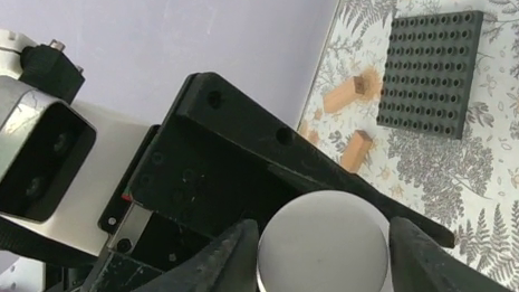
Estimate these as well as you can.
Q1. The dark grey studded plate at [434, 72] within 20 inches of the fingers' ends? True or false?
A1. True.

